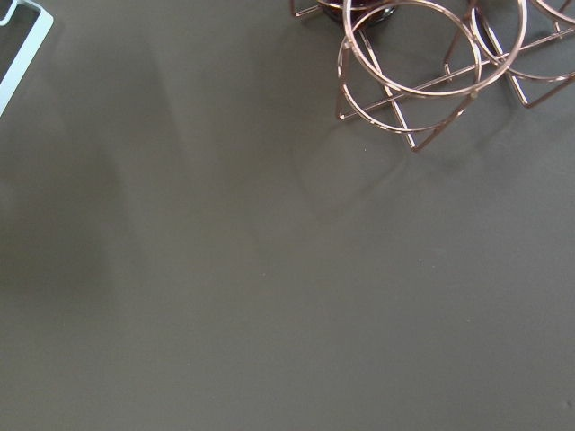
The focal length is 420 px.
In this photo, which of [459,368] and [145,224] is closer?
[459,368]

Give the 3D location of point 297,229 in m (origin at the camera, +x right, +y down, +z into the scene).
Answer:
(0.007, 0.009, 0.313)

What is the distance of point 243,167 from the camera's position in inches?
12.62

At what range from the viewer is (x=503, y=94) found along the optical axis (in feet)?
1.035

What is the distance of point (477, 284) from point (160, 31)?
0.312 meters

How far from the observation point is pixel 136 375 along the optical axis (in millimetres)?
310

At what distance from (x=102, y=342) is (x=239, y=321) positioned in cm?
10.4

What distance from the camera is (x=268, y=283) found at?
12.24 inches

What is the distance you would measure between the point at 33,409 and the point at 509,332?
355 mm

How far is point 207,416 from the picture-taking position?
0.304m

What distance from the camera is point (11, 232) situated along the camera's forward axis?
0.326m

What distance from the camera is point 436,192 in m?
0.311

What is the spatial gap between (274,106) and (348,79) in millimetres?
61

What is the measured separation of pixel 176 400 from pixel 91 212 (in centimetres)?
15.7

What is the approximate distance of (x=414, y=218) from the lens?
31.0 cm

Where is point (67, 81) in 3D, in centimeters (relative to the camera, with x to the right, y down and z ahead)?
(-17.7, -11.0, 33.6)

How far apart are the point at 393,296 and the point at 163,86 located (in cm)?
24.0

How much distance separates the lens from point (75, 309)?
1.040ft

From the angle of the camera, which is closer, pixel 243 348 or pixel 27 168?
pixel 243 348

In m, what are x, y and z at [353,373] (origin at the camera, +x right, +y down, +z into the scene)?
(0.047, 0.112, 0.301)
